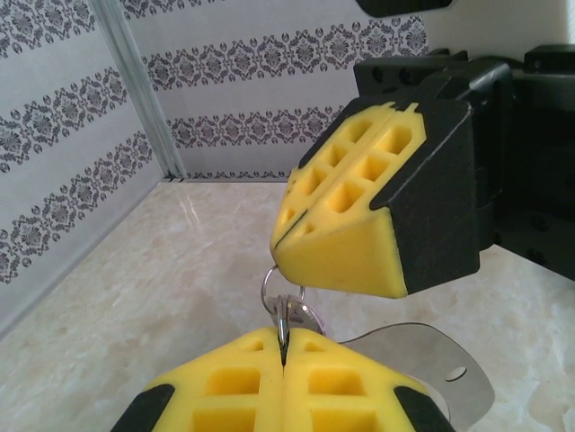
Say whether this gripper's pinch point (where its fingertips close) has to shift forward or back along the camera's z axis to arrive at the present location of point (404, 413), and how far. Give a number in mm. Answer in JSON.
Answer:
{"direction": "back", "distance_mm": 37}

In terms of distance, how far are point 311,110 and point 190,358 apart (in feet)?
1.55

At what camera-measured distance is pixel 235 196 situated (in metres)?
0.66

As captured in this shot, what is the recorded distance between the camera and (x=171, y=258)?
0.55 meters

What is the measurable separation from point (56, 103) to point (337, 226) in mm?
646

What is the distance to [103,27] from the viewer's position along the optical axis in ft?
2.14

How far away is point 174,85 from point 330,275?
709 millimetres

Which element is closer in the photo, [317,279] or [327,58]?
[317,279]

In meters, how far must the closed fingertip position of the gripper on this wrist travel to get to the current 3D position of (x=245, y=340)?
0.01

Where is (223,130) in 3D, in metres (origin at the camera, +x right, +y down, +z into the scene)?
(-0.123, -0.187, 0.747)

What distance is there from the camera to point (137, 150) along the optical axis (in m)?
0.75

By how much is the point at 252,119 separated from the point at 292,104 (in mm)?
91

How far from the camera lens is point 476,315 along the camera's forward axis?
1.214 ft

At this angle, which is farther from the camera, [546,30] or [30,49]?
[30,49]

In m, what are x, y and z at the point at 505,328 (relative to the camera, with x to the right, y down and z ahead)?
(0.226, 0.110, 0.353)

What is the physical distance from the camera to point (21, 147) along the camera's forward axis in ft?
1.74

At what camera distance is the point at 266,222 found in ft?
1.89

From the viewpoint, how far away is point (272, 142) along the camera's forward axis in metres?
0.73

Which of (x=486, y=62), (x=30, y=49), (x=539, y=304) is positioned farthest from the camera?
(x=30, y=49)

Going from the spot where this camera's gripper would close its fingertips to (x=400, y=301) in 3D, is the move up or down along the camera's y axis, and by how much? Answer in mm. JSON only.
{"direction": "down", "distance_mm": 60}

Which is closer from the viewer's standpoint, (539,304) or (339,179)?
(339,179)

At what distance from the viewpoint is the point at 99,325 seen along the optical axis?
1.520 ft

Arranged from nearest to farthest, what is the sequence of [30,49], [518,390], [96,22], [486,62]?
1. [486,62]
2. [518,390]
3. [30,49]
4. [96,22]

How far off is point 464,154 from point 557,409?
312 millimetres

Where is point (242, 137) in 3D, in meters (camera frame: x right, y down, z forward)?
(-0.083, -0.172, 0.745)

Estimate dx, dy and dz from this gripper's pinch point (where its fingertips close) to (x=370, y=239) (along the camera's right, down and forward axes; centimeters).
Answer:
(2.4, -2.8, 0.5)

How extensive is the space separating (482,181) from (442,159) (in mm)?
32
